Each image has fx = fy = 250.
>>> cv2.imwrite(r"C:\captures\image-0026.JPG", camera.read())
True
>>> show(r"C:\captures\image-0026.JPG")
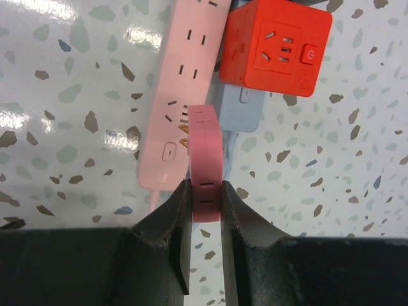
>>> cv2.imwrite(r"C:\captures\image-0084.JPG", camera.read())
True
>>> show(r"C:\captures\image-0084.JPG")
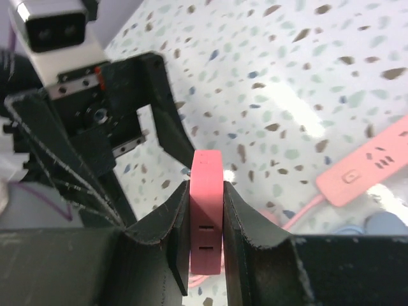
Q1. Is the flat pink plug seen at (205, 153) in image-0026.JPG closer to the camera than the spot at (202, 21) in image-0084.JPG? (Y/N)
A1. Y

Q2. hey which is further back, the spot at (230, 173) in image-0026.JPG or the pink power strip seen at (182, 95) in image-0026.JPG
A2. the spot at (230, 173) in image-0026.JPG

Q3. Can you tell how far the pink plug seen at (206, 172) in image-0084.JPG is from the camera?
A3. roughly 127 mm

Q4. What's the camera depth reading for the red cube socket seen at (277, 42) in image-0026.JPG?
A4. roughly 169 mm

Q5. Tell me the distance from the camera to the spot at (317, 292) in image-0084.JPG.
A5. roughly 29 mm

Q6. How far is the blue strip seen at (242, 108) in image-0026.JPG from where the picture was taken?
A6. roughly 244 mm

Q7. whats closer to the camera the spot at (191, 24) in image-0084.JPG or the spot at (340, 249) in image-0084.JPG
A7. the spot at (340, 249) in image-0084.JPG

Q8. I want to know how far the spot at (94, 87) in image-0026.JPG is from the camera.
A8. roughly 228 mm

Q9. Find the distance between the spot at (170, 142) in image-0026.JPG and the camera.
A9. roughly 224 mm

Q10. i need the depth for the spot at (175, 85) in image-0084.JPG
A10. roughly 478 mm

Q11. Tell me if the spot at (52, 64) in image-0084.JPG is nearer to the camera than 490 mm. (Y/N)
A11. Y

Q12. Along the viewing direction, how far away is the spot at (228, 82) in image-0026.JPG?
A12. roughly 204 mm

